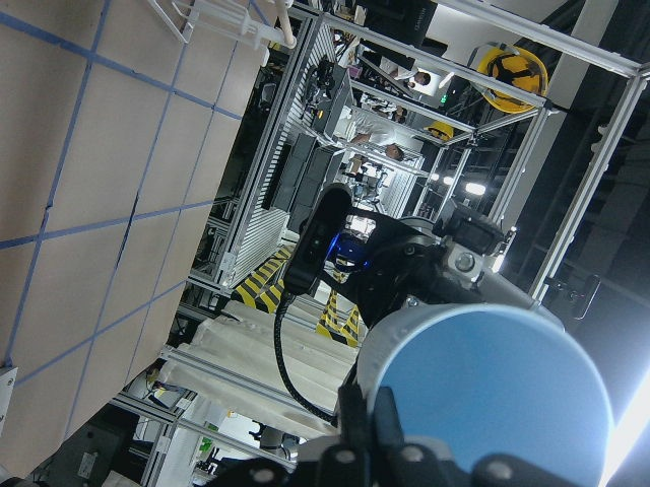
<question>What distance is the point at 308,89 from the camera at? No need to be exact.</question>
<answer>Close to 2008 millimetres.</answer>
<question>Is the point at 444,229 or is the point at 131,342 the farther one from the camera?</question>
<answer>That would be the point at 131,342.</answer>
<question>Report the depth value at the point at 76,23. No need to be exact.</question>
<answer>I'd say 523 millimetres.</answer>
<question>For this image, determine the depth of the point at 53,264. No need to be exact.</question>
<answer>668 millimetres or so.</answer>
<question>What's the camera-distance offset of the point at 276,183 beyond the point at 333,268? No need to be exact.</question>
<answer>About 1773 millimetres further away.</answer>
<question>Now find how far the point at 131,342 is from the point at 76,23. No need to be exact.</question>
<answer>About 787 millimetres.</answer>
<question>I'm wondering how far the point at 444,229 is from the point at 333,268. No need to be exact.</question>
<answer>It's about 122 millimetres.</answer>
